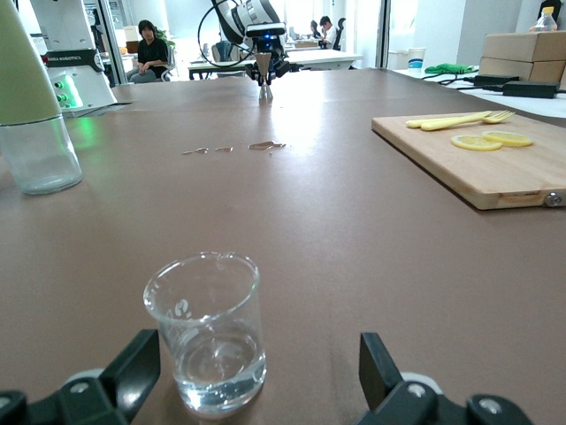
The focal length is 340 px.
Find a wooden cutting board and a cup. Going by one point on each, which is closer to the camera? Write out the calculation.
Wooden cutting board: at (506, 177), depth ≈ 33.7 cm
Cup: at (201, 300), depth ≈ 17.1 cm
Compare the depths: 17.1 < 33.7
Closer to the camera: cup
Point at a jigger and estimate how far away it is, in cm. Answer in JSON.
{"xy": [262, 57], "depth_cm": 89.6}
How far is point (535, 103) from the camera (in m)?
0.774
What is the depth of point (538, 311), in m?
0.201
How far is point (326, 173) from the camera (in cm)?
41.9
